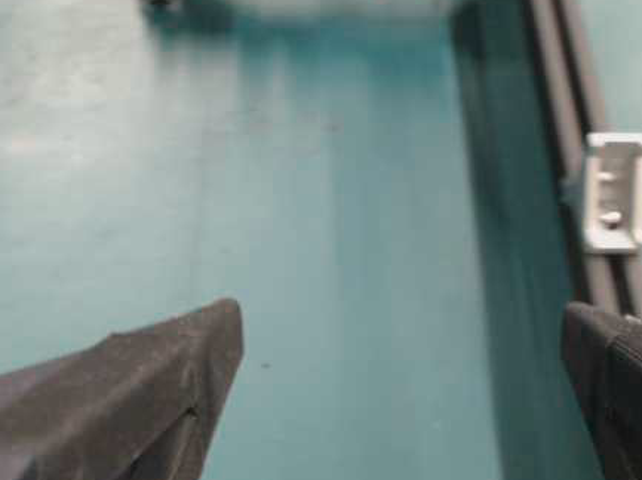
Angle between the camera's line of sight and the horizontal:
49°
